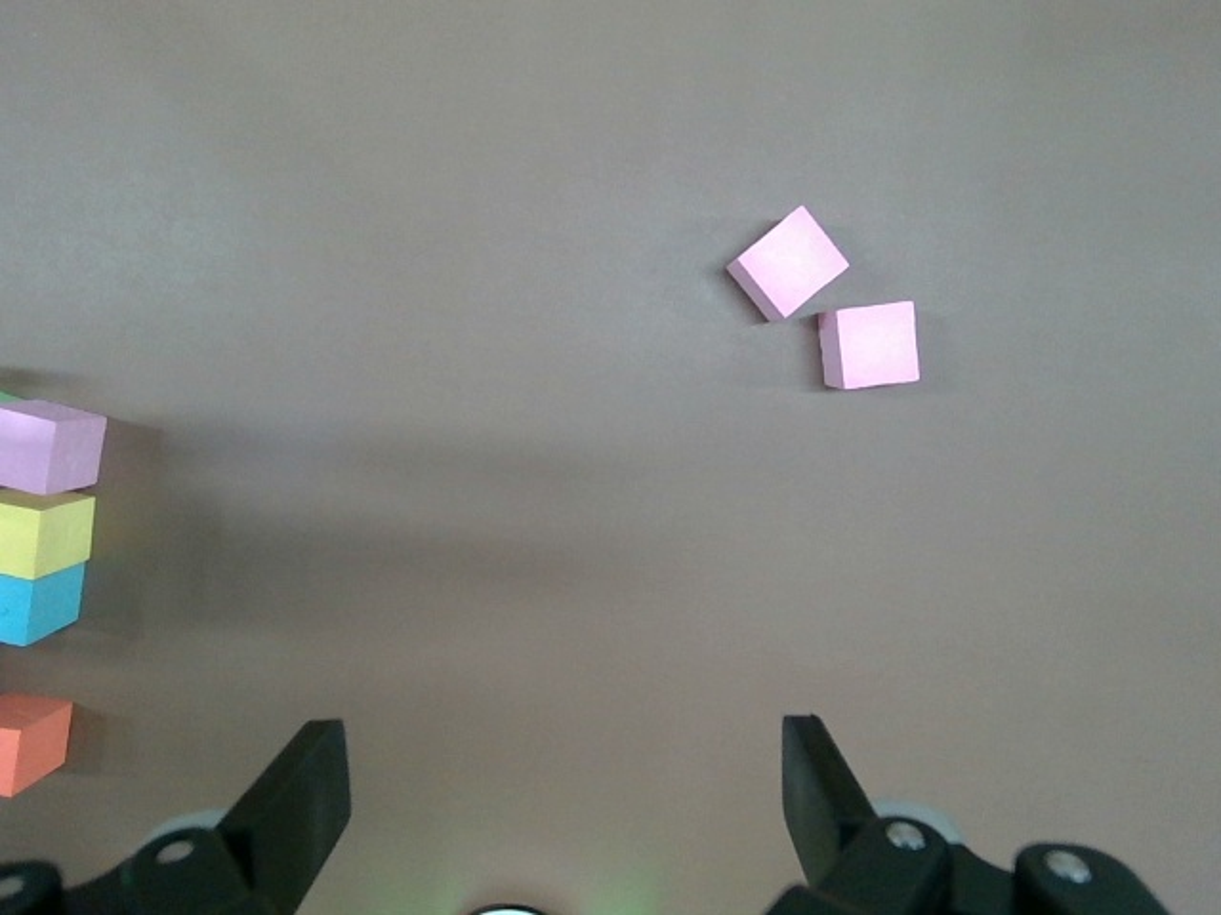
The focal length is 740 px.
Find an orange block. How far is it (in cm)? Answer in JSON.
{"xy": [35, 723], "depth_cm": 64.0}
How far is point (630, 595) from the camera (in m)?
0.656
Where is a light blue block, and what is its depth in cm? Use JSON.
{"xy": [35, 605], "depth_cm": 61.0}
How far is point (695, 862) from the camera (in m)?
0.691
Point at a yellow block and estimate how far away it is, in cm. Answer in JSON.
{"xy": [44, 528], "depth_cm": 60.1}
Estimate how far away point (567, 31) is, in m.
0.591
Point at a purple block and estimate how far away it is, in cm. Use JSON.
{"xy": [48, 439], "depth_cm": 58.3}
